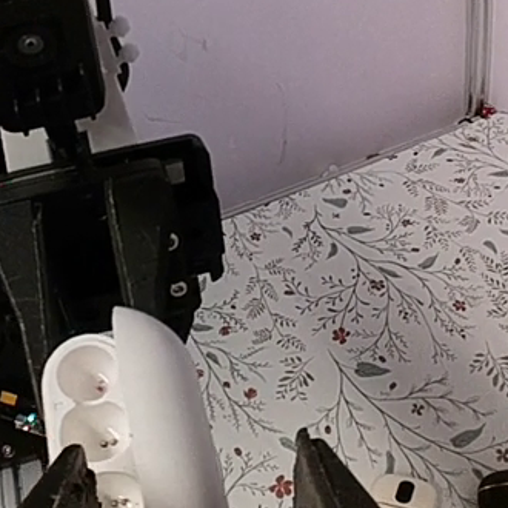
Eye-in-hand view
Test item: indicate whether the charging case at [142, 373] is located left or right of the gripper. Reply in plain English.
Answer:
Hmm, left.
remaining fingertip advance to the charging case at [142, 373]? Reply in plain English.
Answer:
17 mm from the fingertips.
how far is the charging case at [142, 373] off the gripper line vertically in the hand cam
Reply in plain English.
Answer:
You need 10 mm up.
